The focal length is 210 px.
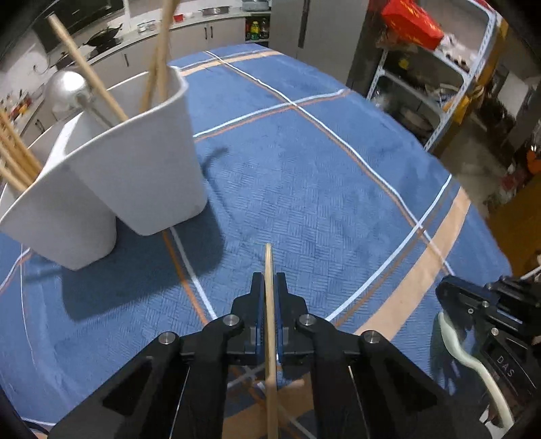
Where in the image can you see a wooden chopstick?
[269,304]

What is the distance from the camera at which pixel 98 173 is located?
74 millimetres

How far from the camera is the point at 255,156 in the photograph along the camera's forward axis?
0.183 meters

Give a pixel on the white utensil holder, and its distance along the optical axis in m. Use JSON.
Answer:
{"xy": [142, 162], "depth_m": 0.086}

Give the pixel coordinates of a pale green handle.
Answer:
(473, 365)

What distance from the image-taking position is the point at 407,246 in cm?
15.0

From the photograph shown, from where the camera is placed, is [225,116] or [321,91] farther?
[321,91]

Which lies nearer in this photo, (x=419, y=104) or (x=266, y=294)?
(x=266, y=294)

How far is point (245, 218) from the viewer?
0.504ft

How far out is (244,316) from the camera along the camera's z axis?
3.22 inches

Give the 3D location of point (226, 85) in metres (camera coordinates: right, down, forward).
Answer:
(-0.063, -0.205, 0.250)

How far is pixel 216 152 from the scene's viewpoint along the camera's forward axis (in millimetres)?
183

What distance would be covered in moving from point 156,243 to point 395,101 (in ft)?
5.798

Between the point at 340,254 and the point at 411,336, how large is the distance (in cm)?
9.2

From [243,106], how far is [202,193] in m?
0.150

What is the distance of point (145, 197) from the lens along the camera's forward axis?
0.109 meters

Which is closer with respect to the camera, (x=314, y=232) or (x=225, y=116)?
(x=314, y=232)

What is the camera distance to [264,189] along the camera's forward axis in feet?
0.545

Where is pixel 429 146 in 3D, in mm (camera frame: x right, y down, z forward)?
(1094, -537, 1034)

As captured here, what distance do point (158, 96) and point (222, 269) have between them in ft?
0.414

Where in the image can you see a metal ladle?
[69,89]
